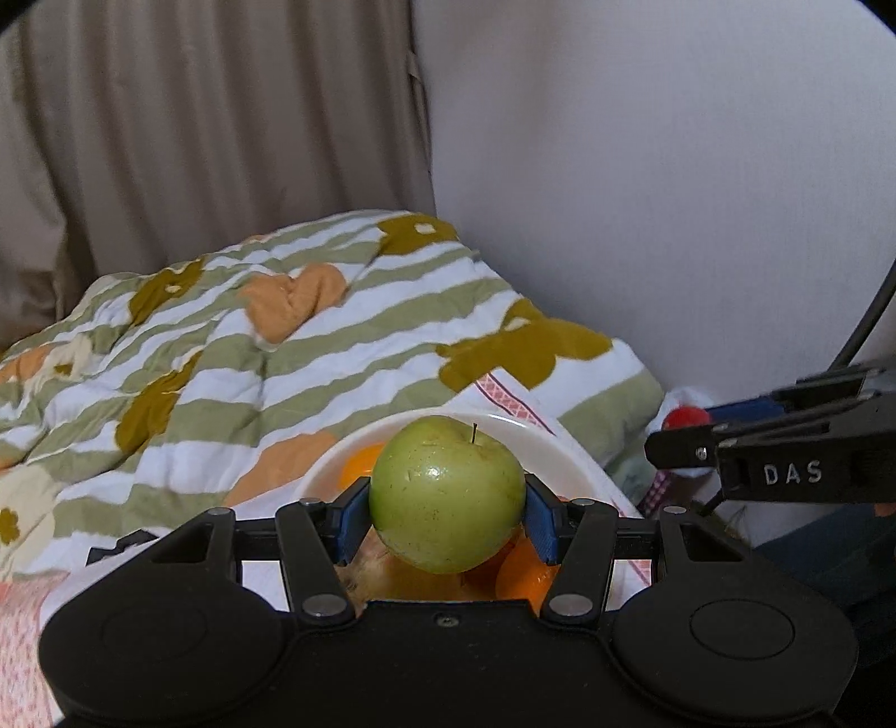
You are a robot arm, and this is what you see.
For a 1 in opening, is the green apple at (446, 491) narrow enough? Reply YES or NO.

NO.

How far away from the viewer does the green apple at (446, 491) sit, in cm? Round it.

12 cm.

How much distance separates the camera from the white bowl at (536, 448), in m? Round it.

0.27 m.

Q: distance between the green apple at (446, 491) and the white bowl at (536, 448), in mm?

164 mm.

